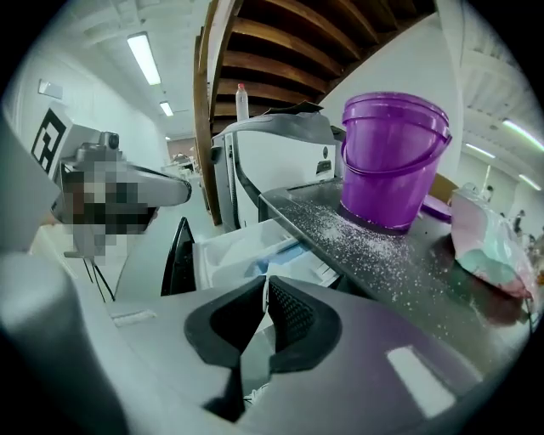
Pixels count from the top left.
lens-to-pixel (219, 184) distance:
30.1 inches
lens-to-pixel (208, 194) distance:
56.8 inches
lens-to-pixel (211, 228) distance:
64.8 inches
lens-to-pixel (246, 121) distance:
18.6 inches
lens-to-pixel (209, 108) distance:
38.8 inches
